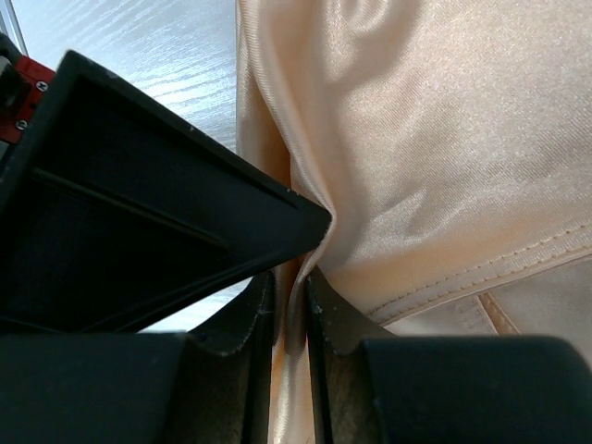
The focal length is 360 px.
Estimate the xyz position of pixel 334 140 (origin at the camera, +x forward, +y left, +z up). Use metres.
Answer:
(0.130, -0.014, 0.030)

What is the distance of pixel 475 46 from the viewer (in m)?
0.10

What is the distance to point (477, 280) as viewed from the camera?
115mm

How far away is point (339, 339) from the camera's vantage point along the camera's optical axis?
7.6 cm

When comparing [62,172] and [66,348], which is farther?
[62,172]

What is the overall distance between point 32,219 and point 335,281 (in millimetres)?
101

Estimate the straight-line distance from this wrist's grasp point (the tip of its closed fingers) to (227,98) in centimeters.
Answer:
7.7

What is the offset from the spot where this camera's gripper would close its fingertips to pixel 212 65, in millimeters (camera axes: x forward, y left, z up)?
(0, 32, 86)

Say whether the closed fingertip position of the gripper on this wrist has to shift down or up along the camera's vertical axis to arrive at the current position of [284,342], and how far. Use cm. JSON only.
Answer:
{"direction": "down", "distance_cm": 2.4}

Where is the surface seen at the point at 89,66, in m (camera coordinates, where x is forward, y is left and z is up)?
(0.069, 0.039, 0.030)

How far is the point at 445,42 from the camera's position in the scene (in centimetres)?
10.6

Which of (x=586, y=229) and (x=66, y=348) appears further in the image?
(x=586, y=229)

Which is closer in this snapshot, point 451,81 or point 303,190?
point 451,81

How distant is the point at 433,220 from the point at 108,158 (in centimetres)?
9.8

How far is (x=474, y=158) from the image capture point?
0.11 meters

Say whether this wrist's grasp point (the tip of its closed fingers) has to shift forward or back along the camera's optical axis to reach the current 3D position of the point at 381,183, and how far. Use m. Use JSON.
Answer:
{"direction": "back", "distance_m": 0.024}

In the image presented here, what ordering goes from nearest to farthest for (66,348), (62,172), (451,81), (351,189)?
(66,348)
(62,172)
(451,81)
(351,189)

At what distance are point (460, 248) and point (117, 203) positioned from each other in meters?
0.10

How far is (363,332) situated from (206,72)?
0.12 m

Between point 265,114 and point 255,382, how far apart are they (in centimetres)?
9.7

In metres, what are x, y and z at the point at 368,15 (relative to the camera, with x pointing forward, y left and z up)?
(0.111, -0.023, 0.064)

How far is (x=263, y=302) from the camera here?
104 mm

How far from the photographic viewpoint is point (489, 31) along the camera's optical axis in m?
0.10

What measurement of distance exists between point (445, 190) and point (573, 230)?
0.116 ft

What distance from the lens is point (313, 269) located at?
13.7 cm

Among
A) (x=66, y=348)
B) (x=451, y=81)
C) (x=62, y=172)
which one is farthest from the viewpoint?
(x=451, y=81)

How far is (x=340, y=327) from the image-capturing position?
0.279ft
